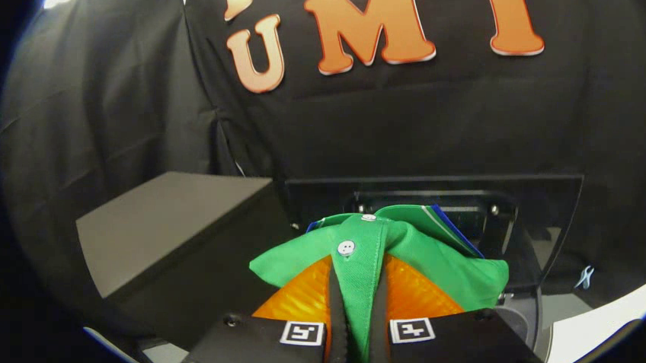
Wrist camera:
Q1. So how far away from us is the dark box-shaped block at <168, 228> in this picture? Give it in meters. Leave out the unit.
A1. 0.301

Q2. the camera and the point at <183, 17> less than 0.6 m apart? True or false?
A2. false

